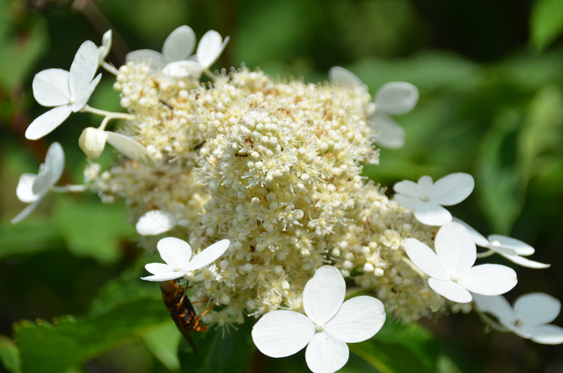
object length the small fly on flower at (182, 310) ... 1.7 cm.
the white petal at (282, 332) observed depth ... 17.2 cm.
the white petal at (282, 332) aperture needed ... 1.2 cm.
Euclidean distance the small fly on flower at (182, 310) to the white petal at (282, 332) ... 2.3 cm.
